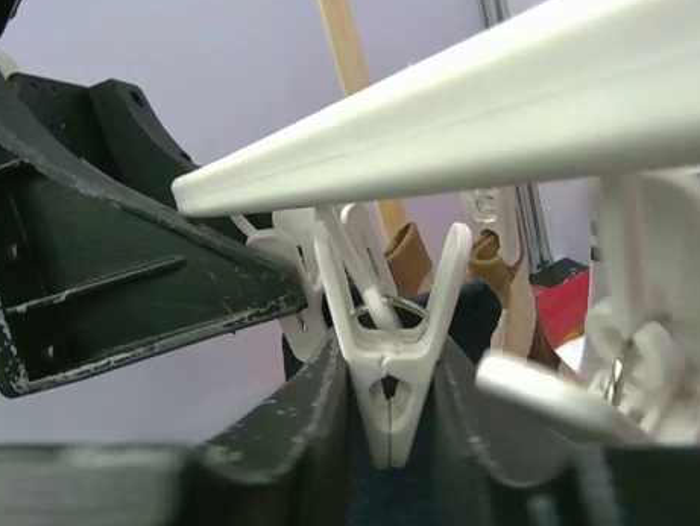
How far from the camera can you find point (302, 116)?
812 millimetres

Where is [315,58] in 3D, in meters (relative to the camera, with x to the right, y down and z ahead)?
(-0.045, -0.271, 0.795)

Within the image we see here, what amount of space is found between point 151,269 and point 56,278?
31 mm

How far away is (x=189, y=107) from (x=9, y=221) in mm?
611

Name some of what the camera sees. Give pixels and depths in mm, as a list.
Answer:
- clip (390, 351): 121 mm

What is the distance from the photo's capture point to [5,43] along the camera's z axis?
65.6cm

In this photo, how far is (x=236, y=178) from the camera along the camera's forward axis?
0.473 ft

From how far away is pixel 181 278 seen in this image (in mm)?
174

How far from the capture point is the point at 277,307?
17.2cm

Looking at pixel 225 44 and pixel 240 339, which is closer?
pixel 225 44

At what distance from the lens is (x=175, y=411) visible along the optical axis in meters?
0.856

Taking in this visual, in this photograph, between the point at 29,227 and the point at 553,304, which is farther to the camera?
the point at 553,304

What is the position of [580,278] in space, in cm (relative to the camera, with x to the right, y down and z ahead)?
(26.1, 1.8, 65.2)

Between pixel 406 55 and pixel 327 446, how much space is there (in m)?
0.825

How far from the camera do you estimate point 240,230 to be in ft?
0.751

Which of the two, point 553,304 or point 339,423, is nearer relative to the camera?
point 339,423

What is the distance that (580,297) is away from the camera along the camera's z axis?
1.973 ft

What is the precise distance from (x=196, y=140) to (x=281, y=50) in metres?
0.159
